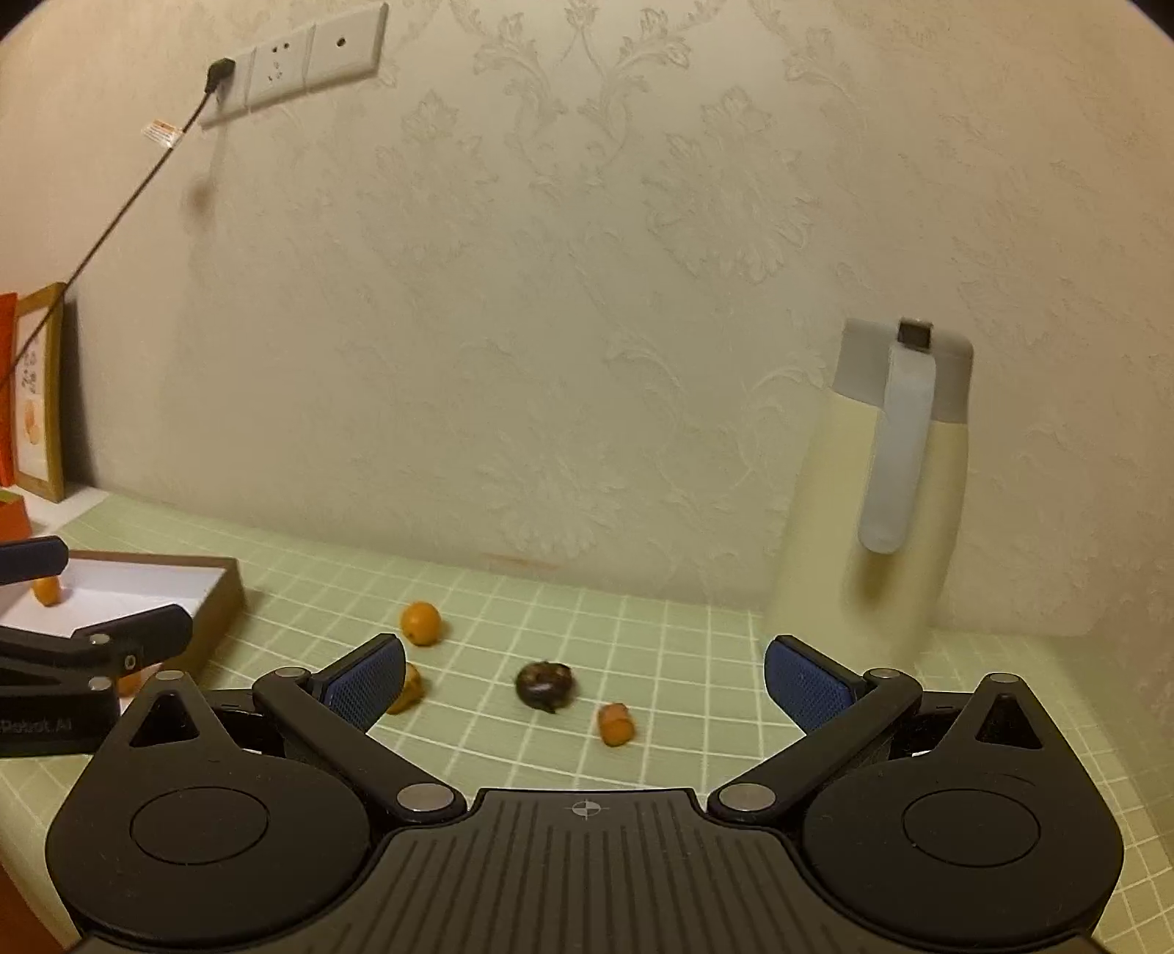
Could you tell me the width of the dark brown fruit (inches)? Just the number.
1.7

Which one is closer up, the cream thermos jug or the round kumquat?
cream thermos jug

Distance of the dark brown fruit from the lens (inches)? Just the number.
13.7

